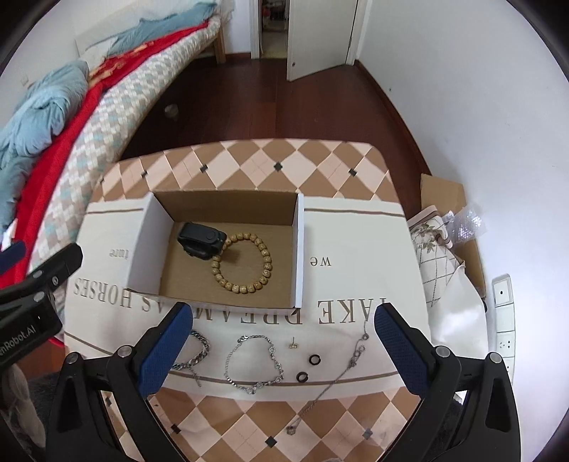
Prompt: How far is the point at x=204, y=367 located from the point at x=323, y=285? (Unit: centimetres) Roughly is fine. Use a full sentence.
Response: The distance separating the point at x=204, y=367 and the point at x=323, y=285 is roughly 18 cm.

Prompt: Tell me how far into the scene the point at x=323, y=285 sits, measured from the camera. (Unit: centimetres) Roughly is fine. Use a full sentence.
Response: From the viewpoint of this photo, the point at x=323, y=285 is 26 cm away.

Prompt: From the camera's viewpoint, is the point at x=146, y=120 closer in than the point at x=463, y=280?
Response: No.

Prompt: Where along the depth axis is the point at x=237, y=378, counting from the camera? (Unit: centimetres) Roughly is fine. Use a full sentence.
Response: The point at x=237, y=378 lies at roughly 21 cm from the camera.

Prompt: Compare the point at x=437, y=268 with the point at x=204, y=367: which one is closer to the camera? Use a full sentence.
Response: Checking the point at x=437, y=268 against the point at x=204, y=367, the one with less depth is the point at x=204, y=367.

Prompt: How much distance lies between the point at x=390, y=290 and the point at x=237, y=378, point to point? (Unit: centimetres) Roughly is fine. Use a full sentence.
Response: The estimated distance from the point at x=237, y=378 to the point at x=390, y=290 is 22 cm.

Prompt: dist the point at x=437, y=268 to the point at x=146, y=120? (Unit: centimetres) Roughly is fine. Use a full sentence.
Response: A string stretched from the point at x=437, y=268 to the point at x=146, y=120 would measure 170 cm.

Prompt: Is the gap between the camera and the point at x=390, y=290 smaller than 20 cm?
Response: No.

